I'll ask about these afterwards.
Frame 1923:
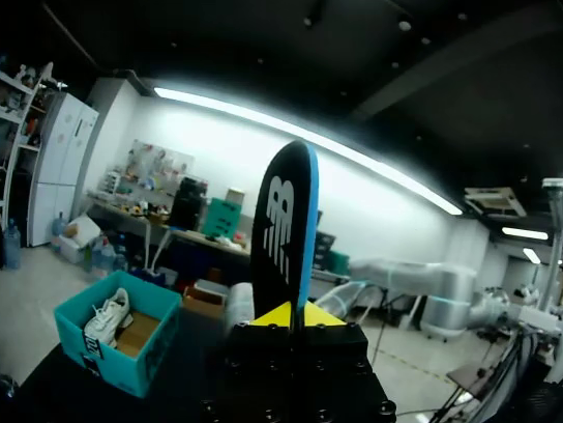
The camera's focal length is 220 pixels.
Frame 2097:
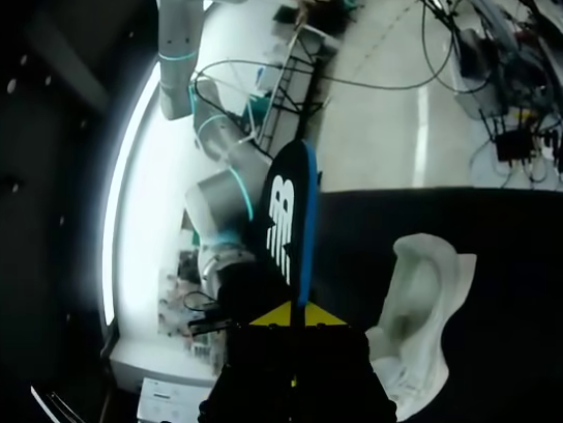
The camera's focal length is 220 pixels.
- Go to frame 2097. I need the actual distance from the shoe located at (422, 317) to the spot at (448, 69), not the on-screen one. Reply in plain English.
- The vector from the shoe located at (422, 317) to the spot at (448, 69) has a length of 5.6ft.
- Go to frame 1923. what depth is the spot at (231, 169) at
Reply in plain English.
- The depth of the spot at (231, 169) is 10.3ft.
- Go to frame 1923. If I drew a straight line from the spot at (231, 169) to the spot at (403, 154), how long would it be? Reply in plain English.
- The 3D distance between the spot at (231, 169) and the spot at (403, 154) comes to 9.4ft.
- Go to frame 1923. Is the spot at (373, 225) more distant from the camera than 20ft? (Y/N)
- N
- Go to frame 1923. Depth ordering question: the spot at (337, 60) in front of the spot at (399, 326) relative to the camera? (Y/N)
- Y
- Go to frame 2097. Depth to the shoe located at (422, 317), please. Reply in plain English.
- The camera is separated from the shoe located at (422, 317) by 0.6ft.
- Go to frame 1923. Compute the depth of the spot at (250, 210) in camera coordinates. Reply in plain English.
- Judging by eye, the spot at (250, 210) is 10.4ft from the camera.
